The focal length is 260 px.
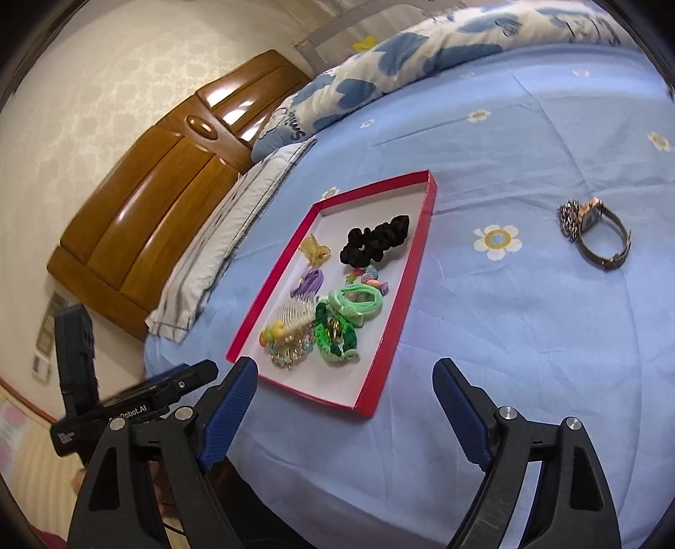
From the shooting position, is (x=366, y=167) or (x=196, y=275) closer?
(x=366, y=167)

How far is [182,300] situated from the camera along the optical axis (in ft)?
1.828

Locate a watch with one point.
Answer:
[595, 232]

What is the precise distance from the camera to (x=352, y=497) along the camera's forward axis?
0.480 feet

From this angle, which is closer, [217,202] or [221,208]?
[221,208]

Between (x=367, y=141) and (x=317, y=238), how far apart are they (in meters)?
0.306

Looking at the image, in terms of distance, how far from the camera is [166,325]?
580 mm

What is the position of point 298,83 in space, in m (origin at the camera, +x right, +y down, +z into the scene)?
(-0.287, -1.333, 1.270)

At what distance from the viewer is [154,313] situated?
721 millimetres

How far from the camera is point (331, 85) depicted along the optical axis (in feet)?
2.454

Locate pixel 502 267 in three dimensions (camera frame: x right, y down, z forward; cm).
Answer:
(13.5, -1.9, 19.0)

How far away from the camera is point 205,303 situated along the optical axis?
1.781 ft

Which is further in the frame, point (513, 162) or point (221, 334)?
point (221, 334)

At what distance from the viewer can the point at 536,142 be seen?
22.9 centimetres

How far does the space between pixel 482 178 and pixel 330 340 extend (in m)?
0.258

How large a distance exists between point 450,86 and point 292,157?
1.762ft

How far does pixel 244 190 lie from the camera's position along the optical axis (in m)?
0.719

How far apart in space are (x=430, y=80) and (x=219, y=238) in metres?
0.785
